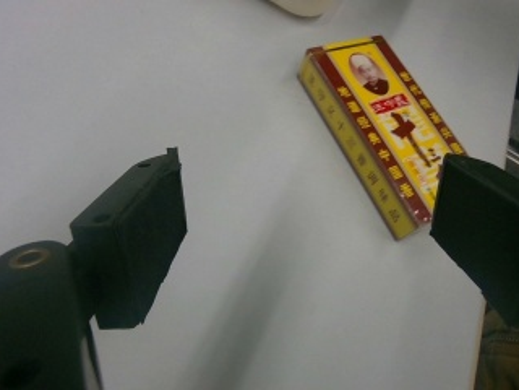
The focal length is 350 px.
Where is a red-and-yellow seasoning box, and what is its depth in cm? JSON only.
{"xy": [393, 134], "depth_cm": 19.3}
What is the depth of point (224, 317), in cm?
15.3
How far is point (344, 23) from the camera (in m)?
0.26
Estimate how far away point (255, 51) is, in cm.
22.8
